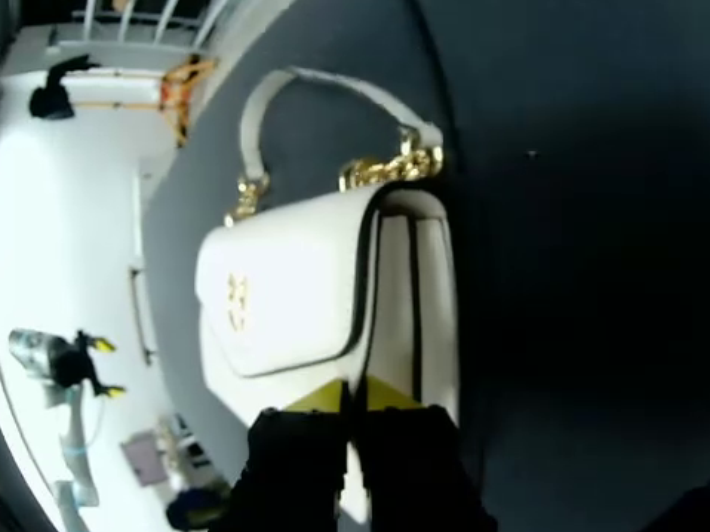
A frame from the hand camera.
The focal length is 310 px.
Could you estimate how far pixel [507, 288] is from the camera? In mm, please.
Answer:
About 119 millimetres.
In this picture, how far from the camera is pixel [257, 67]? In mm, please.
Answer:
Pixel [257, 67] sits about 255 millimetres away.
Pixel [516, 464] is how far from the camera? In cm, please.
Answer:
11.5 centimetres from the camera.
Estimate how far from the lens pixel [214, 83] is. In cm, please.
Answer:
I'd say 231.9 centimetres.
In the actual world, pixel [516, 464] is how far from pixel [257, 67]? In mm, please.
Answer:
It comes to 367 millimetres.
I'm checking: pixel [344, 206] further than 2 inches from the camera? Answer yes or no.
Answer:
Yes.
